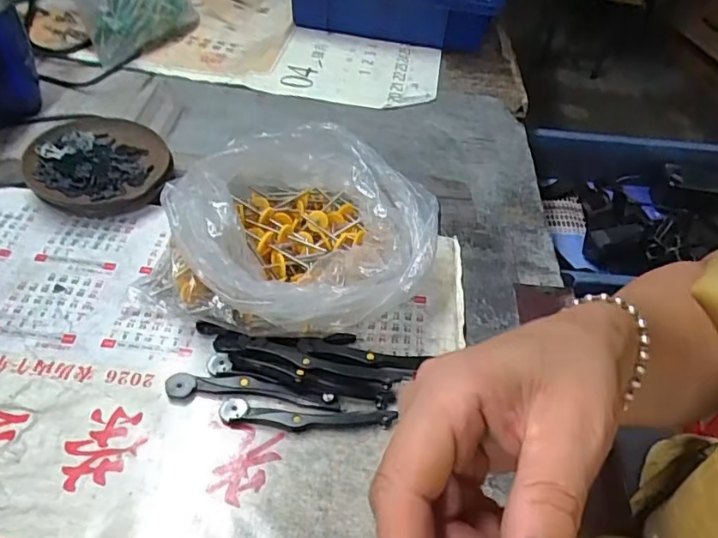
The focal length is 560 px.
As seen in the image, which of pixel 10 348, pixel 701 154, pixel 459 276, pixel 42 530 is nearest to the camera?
pixel 42 530

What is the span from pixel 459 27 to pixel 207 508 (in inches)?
24.58

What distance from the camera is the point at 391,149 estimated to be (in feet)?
1.840

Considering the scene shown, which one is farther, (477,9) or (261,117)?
(477,9)

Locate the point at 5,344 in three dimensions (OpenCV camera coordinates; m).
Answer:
(-0.240, 0.051, 0.384)

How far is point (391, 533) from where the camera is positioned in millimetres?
167

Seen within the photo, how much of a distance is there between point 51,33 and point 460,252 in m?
0.560

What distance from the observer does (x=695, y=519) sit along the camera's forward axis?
251 mm

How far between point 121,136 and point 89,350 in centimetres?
22.2

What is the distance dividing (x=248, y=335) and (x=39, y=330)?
0.148 metres

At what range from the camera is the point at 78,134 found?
0.506 m

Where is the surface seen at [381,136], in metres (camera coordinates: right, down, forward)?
(0.023, -0.135, 0.574)

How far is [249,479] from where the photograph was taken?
336 millimetres

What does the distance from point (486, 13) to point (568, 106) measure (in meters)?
1.595

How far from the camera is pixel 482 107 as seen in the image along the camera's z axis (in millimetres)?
647

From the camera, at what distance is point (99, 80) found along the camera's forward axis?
2.022 feet

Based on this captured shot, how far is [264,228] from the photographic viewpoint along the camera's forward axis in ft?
1.429

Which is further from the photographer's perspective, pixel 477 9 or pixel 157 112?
pixel 477 9

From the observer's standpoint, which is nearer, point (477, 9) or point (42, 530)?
point (42, 530)

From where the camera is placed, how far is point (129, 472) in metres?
0.333

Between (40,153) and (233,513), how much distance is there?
354 millimetres

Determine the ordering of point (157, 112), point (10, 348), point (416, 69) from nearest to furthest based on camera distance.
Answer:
point (10, 348), point (157, 112), point (416, 69)

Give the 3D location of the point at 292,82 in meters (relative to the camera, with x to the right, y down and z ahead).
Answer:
(-0.077, -0.216, 0.651)
